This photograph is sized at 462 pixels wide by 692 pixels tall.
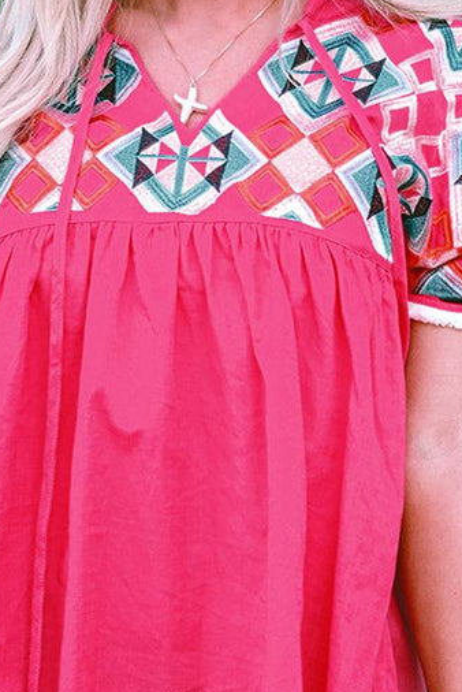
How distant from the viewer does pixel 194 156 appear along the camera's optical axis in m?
1.73

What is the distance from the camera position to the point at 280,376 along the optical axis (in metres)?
1.65

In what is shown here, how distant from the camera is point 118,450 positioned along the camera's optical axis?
168 cm

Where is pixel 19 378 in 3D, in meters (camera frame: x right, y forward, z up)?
(-0.23, 1.73, -0.03)

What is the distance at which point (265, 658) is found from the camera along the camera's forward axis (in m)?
1.65

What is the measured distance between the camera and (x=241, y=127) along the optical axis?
5.68 ft

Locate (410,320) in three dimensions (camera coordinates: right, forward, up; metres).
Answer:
(0.19, 1.76, 0.03)

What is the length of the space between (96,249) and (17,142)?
0.20 m

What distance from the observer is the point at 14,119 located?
181 centimetres

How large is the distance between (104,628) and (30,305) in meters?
0.35

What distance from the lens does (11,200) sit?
1.79 metres

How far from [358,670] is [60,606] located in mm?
328

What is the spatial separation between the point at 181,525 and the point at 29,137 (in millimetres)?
478

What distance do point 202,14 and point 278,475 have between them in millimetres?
579

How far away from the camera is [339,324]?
168cm

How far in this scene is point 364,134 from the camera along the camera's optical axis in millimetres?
1716

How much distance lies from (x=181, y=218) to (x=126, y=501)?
0.30 meters

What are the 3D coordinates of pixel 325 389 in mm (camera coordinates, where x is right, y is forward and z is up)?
(98, 1679, -44)
